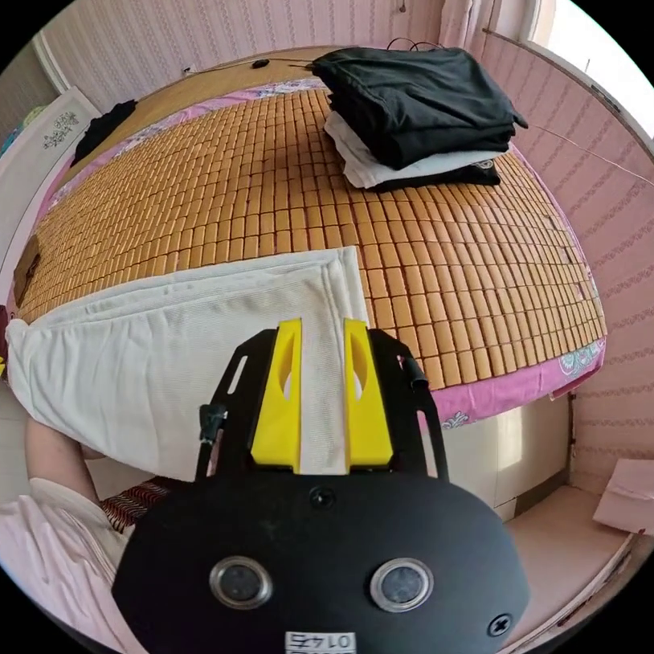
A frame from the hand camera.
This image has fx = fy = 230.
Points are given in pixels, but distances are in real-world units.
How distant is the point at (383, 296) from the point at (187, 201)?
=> Estimated: 395 millimeters.
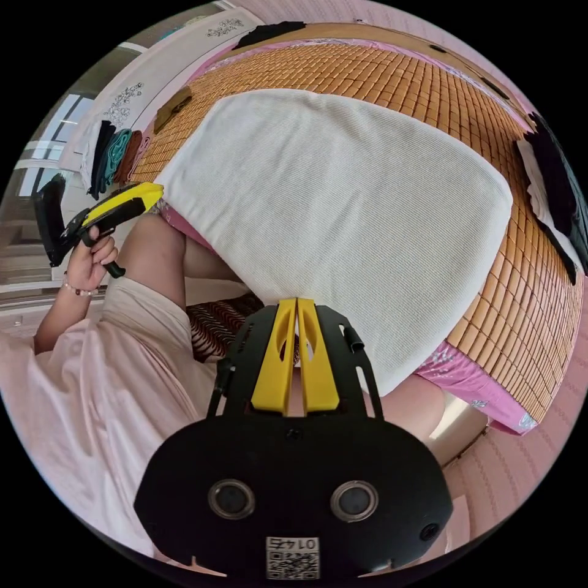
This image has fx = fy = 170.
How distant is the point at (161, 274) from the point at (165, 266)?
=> Estimated: 22 millimeters.
